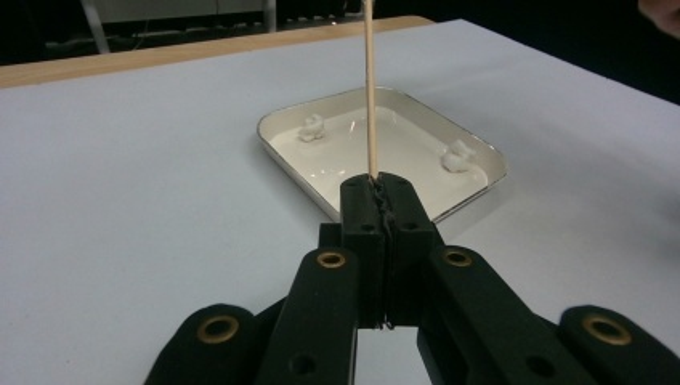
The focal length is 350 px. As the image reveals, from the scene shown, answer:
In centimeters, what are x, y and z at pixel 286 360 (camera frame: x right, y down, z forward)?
(-0.8, 2.3, 4.8)

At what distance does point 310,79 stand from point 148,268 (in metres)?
0.256

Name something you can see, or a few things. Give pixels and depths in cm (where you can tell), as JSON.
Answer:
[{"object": "tray", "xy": [478, 151], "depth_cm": 28.0}, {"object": "thin wooden skewer", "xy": [369, 89]}]

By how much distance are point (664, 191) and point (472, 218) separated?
0.188 metres

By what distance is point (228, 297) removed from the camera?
0.178 metres

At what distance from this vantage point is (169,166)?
24.6 centimetres

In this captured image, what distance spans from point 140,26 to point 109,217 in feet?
6.369

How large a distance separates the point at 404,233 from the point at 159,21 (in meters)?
2.135

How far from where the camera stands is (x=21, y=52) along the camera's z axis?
4.315 ft

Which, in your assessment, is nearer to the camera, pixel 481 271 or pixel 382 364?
pixel 481 271

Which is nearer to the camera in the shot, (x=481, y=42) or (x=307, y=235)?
(x=307, y=235)

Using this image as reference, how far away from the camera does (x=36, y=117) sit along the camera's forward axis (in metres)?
0.270

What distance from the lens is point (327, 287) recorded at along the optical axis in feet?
0.210

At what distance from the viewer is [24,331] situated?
0.155m

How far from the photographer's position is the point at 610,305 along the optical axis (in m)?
0.199

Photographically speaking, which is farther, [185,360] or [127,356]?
[127,356]

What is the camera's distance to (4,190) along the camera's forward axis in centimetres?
21.4

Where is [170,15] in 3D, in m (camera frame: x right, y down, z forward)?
(-0.751, -0.788, 1.532)
